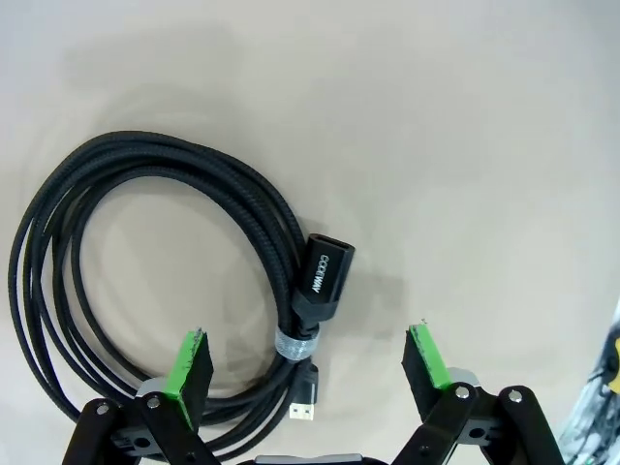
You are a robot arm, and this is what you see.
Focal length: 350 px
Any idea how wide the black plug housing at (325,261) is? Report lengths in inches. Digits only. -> 0.7
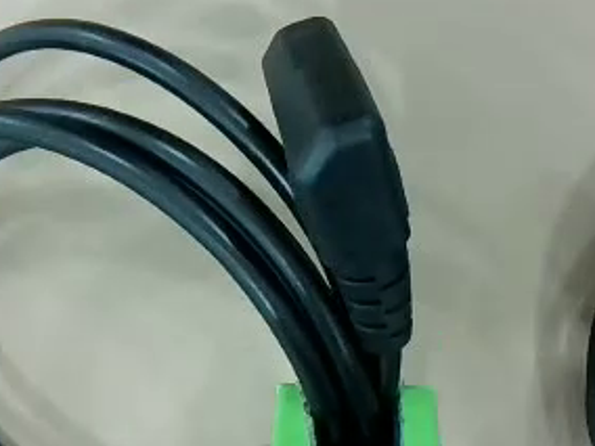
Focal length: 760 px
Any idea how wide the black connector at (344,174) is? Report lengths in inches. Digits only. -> 0.6
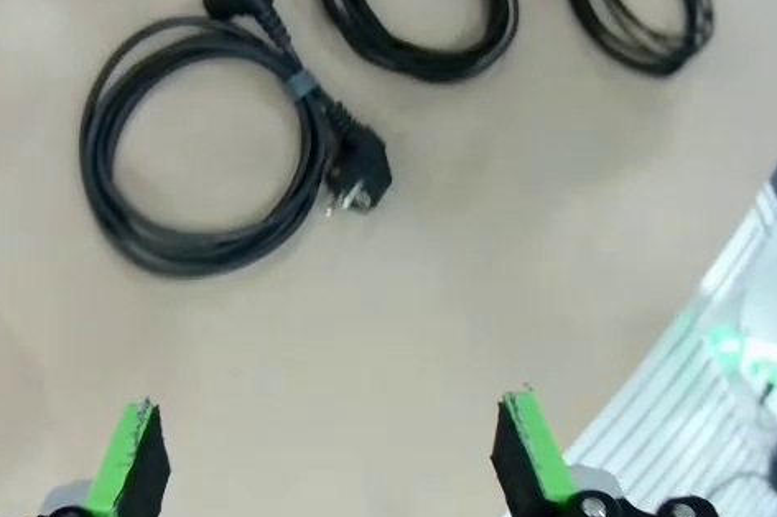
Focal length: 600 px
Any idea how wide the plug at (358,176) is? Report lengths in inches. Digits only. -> 1.4
